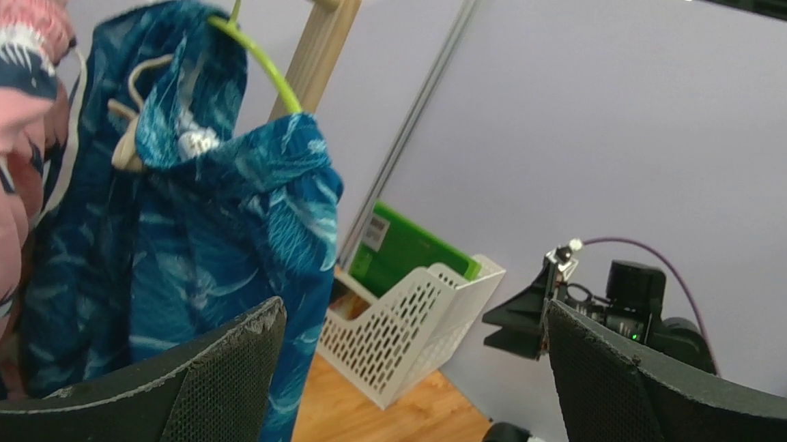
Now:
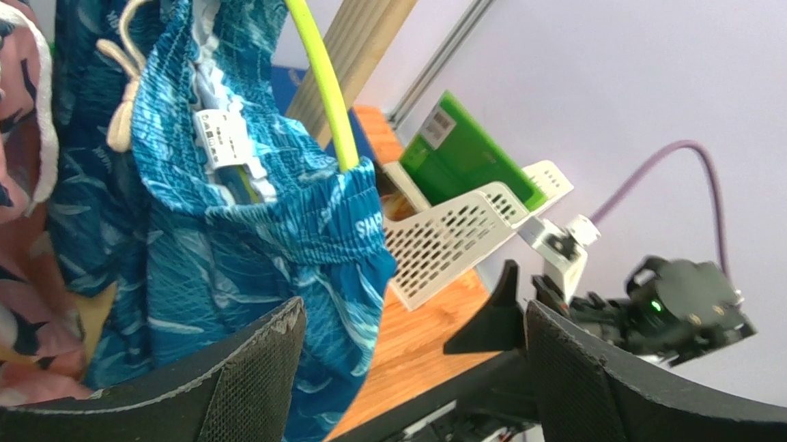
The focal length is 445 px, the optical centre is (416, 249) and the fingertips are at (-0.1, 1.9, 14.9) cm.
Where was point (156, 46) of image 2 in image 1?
[156, 85]
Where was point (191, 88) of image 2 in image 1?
[175, 128]
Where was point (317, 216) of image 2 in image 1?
[280, 141]
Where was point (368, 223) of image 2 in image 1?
[316, 144]
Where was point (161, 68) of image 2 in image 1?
[157, 103]
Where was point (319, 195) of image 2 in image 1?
[280, 125]
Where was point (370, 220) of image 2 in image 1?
[317, 143]
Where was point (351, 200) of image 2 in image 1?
[303, 128]
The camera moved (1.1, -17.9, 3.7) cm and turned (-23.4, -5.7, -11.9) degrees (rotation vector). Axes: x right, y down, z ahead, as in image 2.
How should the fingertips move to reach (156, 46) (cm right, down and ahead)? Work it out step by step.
In image 1: (156, 85)
Lens distortion: small
Corrected for the turn = (156, 85) rotated by (23.4, 5.7, 11.9) degrees = (212, -222)
Disparity in y = -222 - 46 = -268 px
Pixels from centre = -222 - 249 = -471 px
Depth = (focal length · move down - pixels from centre · move ahead) / disparity = (445 · (-17.9) - (-471) · 3.7) / (-268) = (-7965.5 - (-1742.7)) / (-268) = -6222.8 / (-268) = 23.2 cm
Right of the camera ≈ -13.7 cm
Down from the camera ≈ -10.8 cm
From the fingertips = (right, down, depth) - fingertips = (-13.7, -10.8, 23.2) - (-0.1, 1.9, 14.9) = (-13.6, -12.7, 8.3) cm
Between the fingers? no
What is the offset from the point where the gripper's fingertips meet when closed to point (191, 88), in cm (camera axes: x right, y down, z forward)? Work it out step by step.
In image 1: (175, 128)
Lens distortion: small
Corrected for the turn = (175, 128) rotated by (23.4, 5.7, 11.9) degrees = (234, -150)
Disparity in y = -150 - 88 = -238 px
Pixels from centre = -150 - 249 = -399 px
Depth = (focal length · move down - pixels from centre · move ahead) / disparity = (445 · (-17.9) - (-399) · 3.7) / (-238) = (-7965.5 - (-1476.3)) / (-238) = -6489.2 / (-238) = 27.3 cm
Right of the camera ≈ -14.0 cm
Down from the camera ≈ -10.0 cm
From the fingertips = (right, down, depth) - fingertips = (-14.0, -10.0, 27.3) - (-0.1, 1.9, 14.9) = (-13.9, -11.9, 12.4) cm
Between the fingers? no
